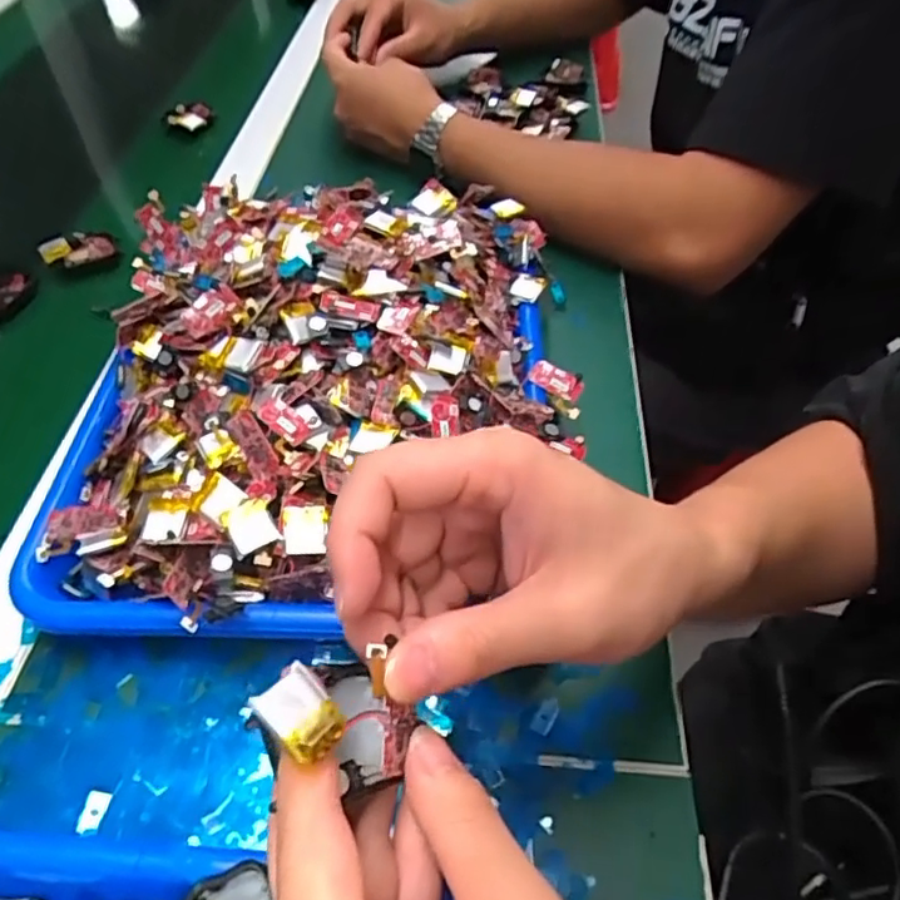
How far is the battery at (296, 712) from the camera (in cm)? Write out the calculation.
Endpoints: (275, 682), (323, 756)
Real size ≈ 2.3 cm
Apparent size = √((323 - 275)² + (756 - 682)²) = 88 px
Focal length ≈ 710 px
Depth = focal length × real size / apparent size = 710 × 2.3 / 88 = 18.6 cm
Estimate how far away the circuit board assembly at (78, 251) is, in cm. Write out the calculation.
Endpoints: (40, 257), (117, 244)
Real size ≈ 5.9 cm
Apparent size = √((117 - 40)² + (257 - 244)²) = 78 px
Depth = focal length × real size / apparent size = 710 × 5.9 / 78 = 53.7 cm
